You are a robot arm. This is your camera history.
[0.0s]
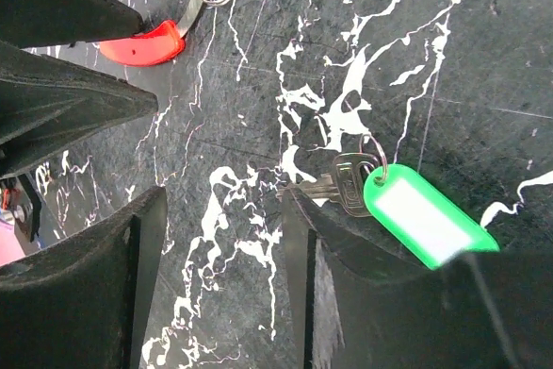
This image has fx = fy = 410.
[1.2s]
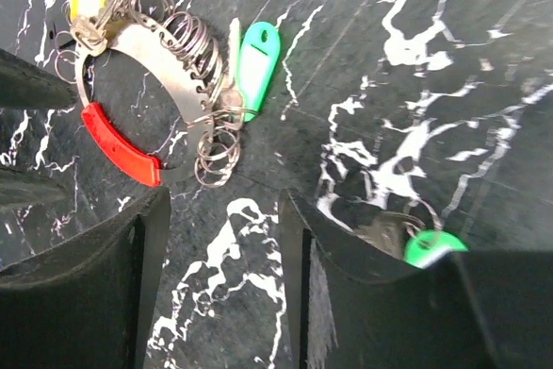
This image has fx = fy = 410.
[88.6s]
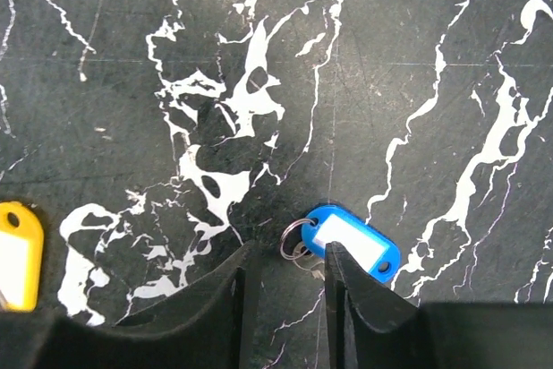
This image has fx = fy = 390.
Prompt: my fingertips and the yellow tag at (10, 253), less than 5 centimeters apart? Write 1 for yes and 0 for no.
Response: 0

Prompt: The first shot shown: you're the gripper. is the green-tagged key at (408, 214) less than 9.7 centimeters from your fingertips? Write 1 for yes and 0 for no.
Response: 1

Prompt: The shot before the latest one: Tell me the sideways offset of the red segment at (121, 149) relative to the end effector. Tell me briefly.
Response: 6.6 centimeters to the left, more or less.

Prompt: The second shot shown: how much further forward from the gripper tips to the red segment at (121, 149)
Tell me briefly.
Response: 8.0 centimeters in the pointing direction.

